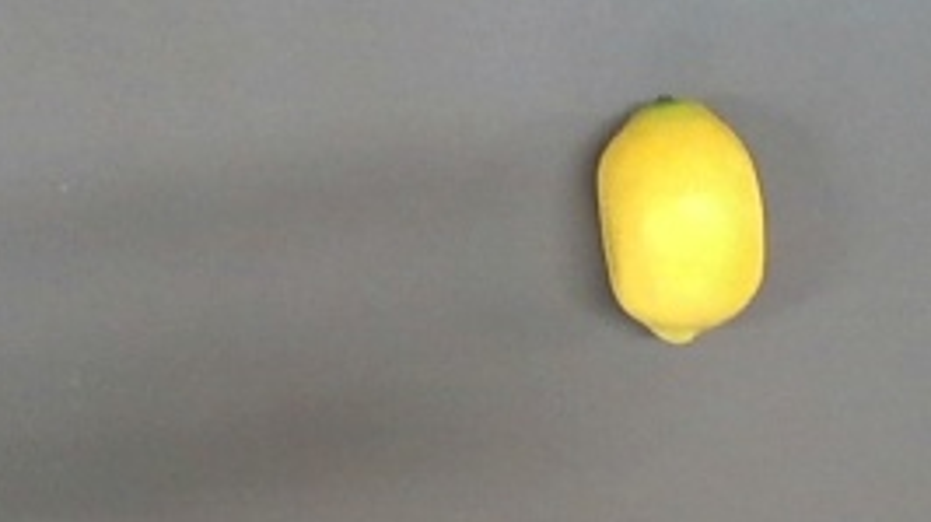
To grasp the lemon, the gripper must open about 6 cm.
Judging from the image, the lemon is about 9 cm long.
